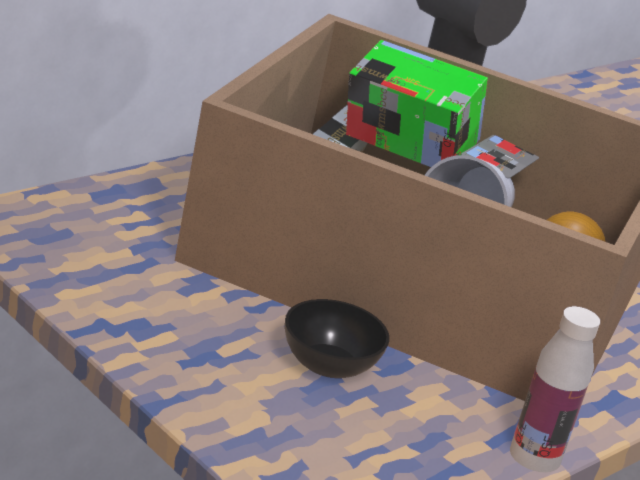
The direct distance between the bottle seen at (556,393) and the spot at pixel (484,347) works out to 0.13 metres.
Relative to the camera, the bottle seen at (556,393) sits at a depth of 1.23 metres.
The distance from the camera to the spot at pixel (133,94) is 1.79 metres.
The spot at pixel (484,347) lies at roughly 1.35 metres from the camera.
The distance of the bowl seen at (335,337) from the box seen at (414,104) is about 0.26 metres.
Relative to the camera, the bowl seen at (335,337) sits at a depth of 1.37 metres.
A string stretched from the spot at pixel (243,155) to the card seen at (502,155) would measure 0.28 metres.
